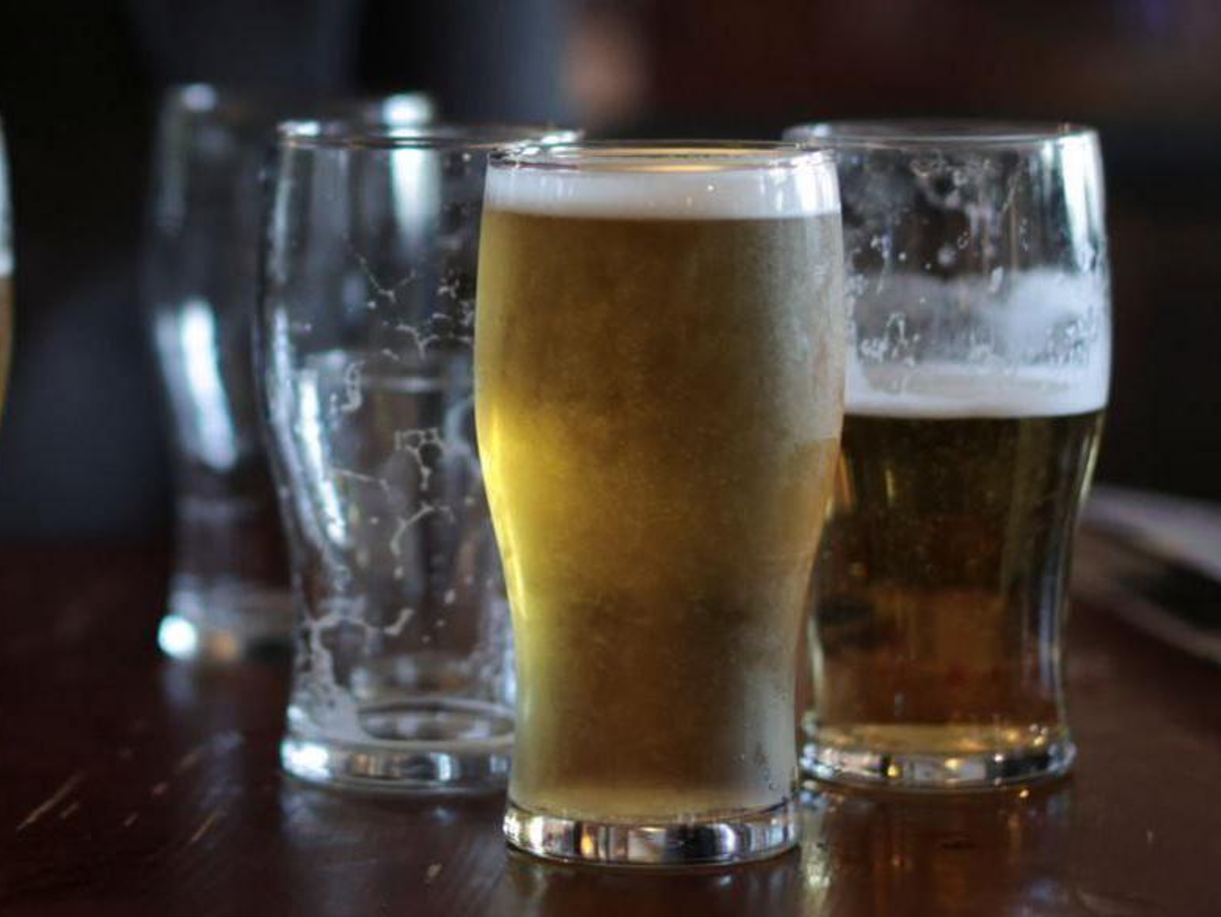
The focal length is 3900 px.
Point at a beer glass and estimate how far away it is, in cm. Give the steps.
Position in the image: (658, 482)
Endpoints: (648, 864), (663, 149)
Apparent size = sqrt((663 - 648)^2 + (864 - 149)^2) = 715 px
Real size ≈ 15.0 cm
Distance from the camera = focal length * real size / apparent size = 3900 * 15.0 / 715 = 81.8 cm
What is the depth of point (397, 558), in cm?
92.0
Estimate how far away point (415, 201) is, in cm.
90.2
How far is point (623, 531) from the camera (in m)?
0.815
